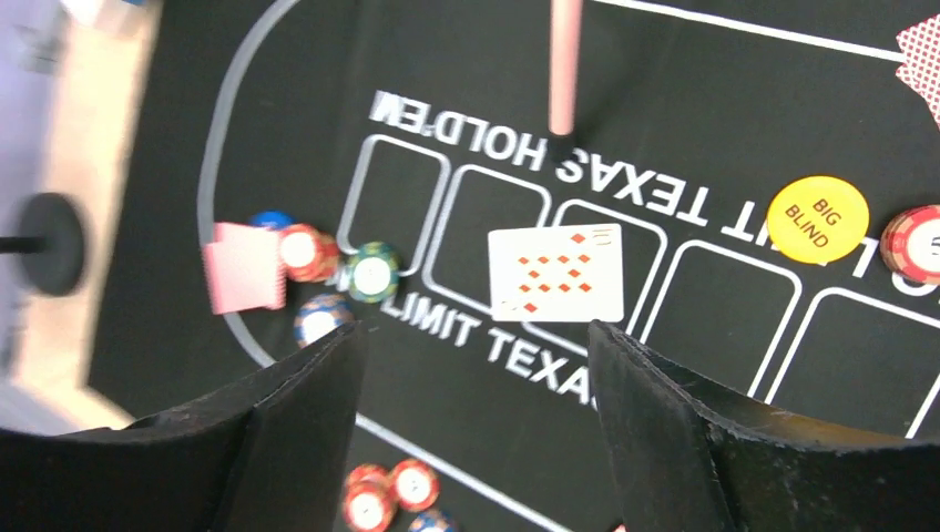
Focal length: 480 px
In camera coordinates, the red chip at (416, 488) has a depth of 36.7 cm.
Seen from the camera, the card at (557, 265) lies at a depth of 32.3 cm.
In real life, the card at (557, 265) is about 8.9 cm long.
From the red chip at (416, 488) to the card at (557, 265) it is 20.2 cm.
